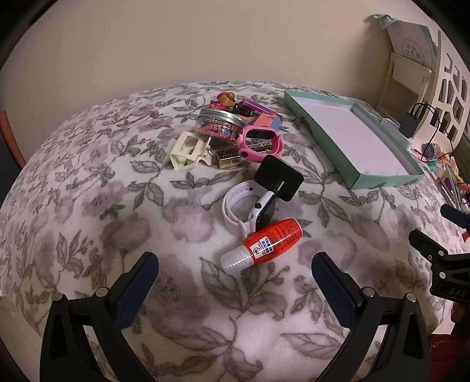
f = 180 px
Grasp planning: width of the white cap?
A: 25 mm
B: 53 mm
A: 25 mm
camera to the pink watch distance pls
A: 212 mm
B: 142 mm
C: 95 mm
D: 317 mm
A: 212 mm
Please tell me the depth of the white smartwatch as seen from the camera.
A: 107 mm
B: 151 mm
B: 151 mm
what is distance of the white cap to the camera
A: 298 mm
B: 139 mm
B: 139 mm
